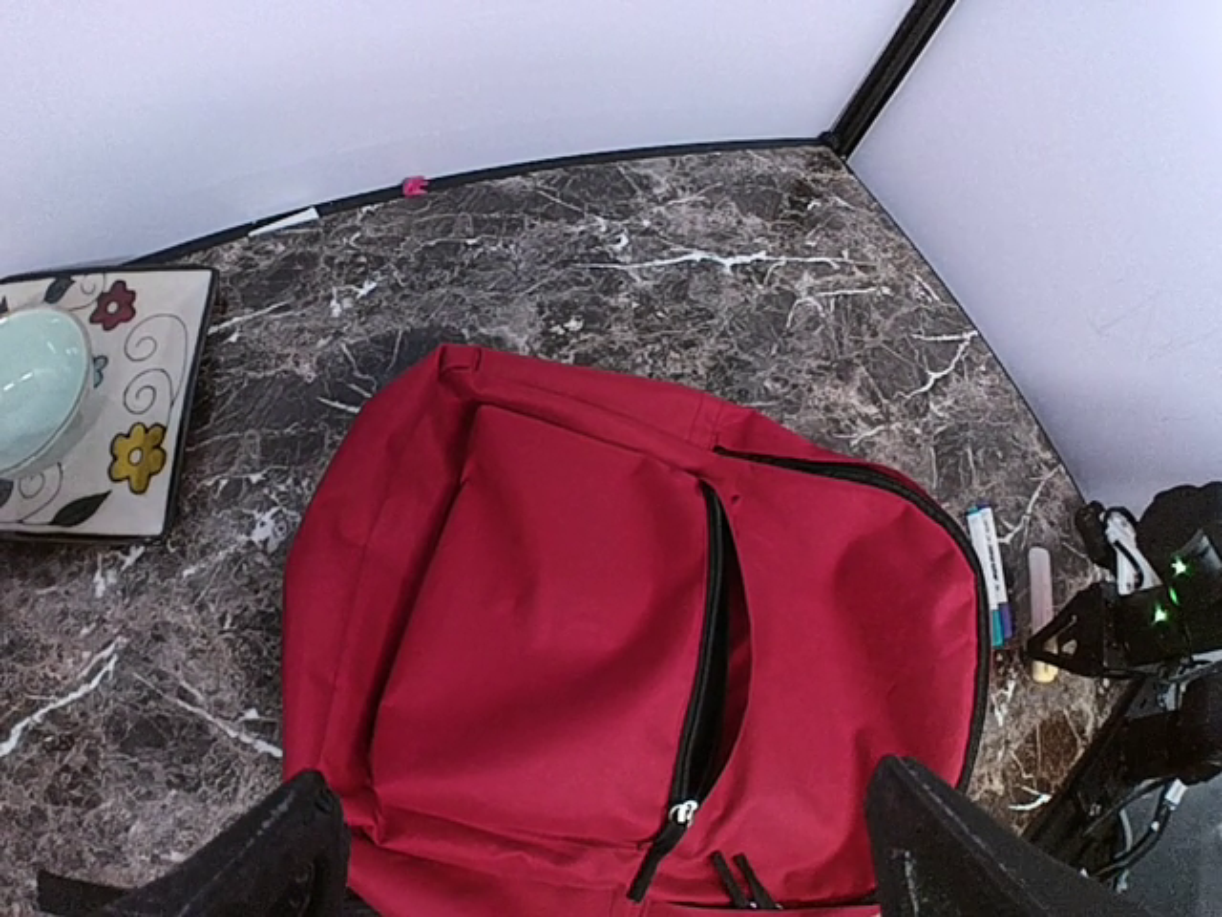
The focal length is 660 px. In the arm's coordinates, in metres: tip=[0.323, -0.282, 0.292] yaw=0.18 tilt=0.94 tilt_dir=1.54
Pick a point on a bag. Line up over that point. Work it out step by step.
Bag: at (573, 631)
Going straight down, the gripper lands at: (482, 789)
Gap right in the image ≈ 0.044 m
Gap up in the image ≈ 0.081 m
Image right, in the arm's axes = (cos(yaw), sin(yaw)) = (cos(0.18), sin(0.18)) = (0.984, 0.179)
Image up, in the arm's axes = (-sin(yaw), cos(yaw)) = (-0.179, 0.984)
Move = gap right × image right + gap up × image up = 0.044 × (0.984, 0.179) + 0.081 × (-0.179, 0.984) = (0.029, 0.088) m
New position = tip + move = (0.323, -0.282) + (0.029, 0.088) = (0.352, -0.194) m
Distance to move = √(0.029² + 0.088²) = 0.093 m
Lined up already (within 0.02 m)? 0.093 ≥ 0.02, so no
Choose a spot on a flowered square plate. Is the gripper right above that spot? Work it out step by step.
Flowered square plate: at (134, 392)
Going straight down, the gripper lands at: (482, 789)
Gap right in the image ≈ -0.248 m
Gap up in the image ≈ 0.216 m
Image right, in the arm's axes = (cos(yaw), sin(yaw)) = (cos(0.18), sin(0.18)) = (0.984, 0.179)
Image up, in the arm's axes = (-sin(yaw), cos(yaw)) = (-0.179, 0.984)
Move = gap right × image right + gap up × image up = -0.248 × (0.984, 0.179) + 0.216 × (-0.179, 0.984) = (-0.283, 0.168) m
New position = tip + move = (0.323, -0.282) + (-0.283, 0.168) = (0.040, -0.114) m
Distance to move = √((-0.283)² + 0.168²) = 0.329 m
Lined up (within 0.02 m)? 0.329 ≥ 0.02, so no
